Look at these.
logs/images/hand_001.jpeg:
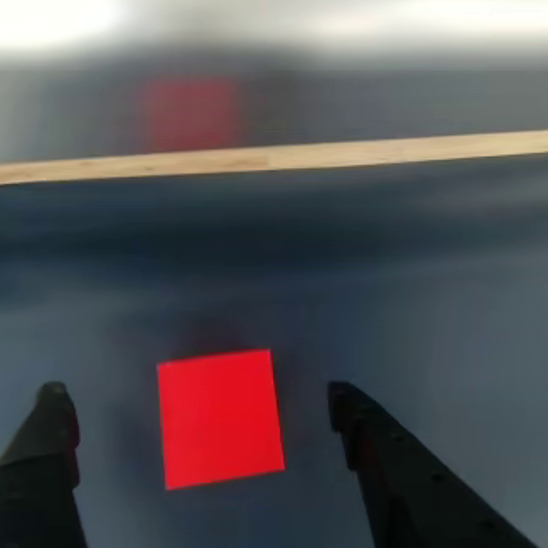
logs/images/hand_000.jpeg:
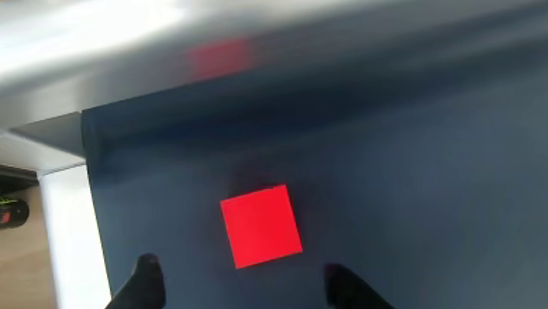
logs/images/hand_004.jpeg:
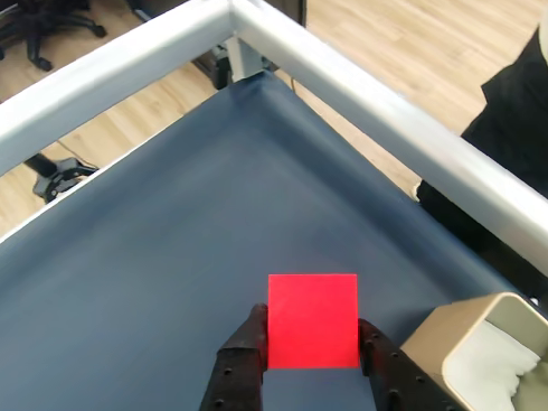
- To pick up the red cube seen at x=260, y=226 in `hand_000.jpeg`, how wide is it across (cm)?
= 3.1
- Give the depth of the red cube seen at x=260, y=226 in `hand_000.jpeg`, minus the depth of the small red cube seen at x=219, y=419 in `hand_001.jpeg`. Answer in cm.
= 4.3
